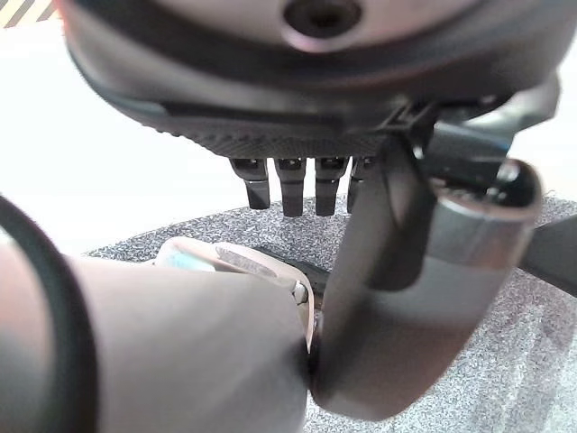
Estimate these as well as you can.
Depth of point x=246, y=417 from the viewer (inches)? 3.2 inches
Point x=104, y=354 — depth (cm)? 6.1 centimetres
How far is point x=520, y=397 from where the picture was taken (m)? 0.520 metres
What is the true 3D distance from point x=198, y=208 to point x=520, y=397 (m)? 0.709 metres
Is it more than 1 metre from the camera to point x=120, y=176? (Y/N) N
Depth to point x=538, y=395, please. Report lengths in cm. 52.3 centimetres
